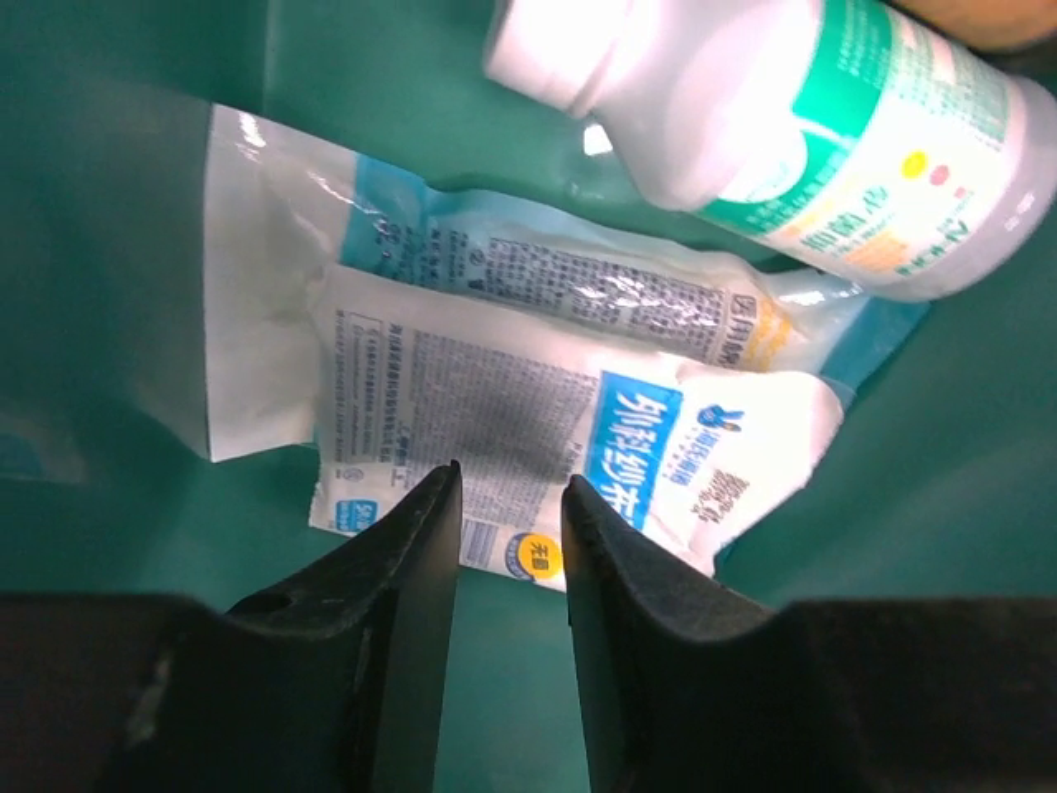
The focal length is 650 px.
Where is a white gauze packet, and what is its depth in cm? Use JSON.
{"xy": [696, 446], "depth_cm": 13.9}
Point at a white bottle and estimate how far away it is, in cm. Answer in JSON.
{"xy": [820, 128], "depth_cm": 10.1}
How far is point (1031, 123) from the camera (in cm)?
10.8
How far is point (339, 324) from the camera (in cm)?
12.8
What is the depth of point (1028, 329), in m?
0.113
